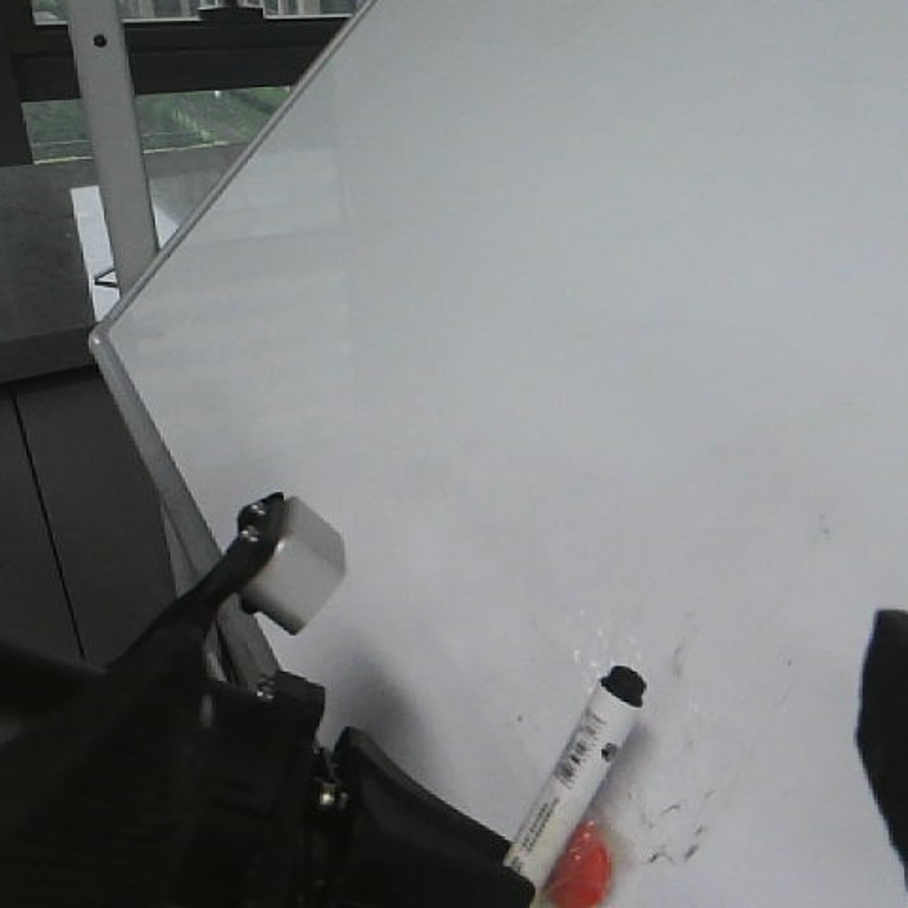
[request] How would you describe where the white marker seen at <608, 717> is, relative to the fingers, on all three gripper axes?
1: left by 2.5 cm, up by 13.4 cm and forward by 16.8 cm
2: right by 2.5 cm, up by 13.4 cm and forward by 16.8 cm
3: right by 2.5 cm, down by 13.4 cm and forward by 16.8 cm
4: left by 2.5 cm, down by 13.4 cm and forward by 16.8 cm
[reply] 3
